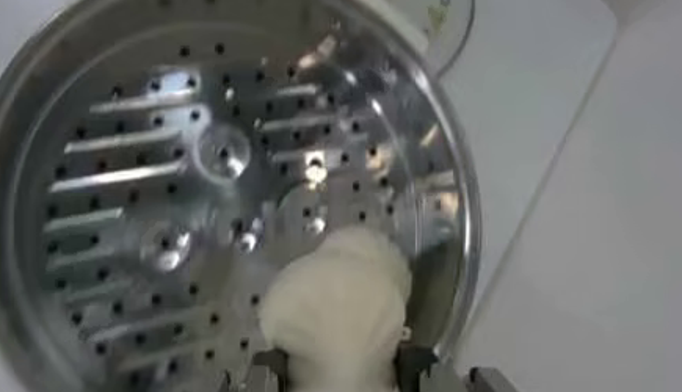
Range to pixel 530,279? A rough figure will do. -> 23 inches.
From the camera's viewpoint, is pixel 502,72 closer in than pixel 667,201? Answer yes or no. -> No.
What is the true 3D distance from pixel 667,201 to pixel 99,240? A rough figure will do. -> 19 inches.
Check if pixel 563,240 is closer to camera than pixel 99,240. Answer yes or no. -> No.
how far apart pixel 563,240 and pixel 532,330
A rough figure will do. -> 4 inches.
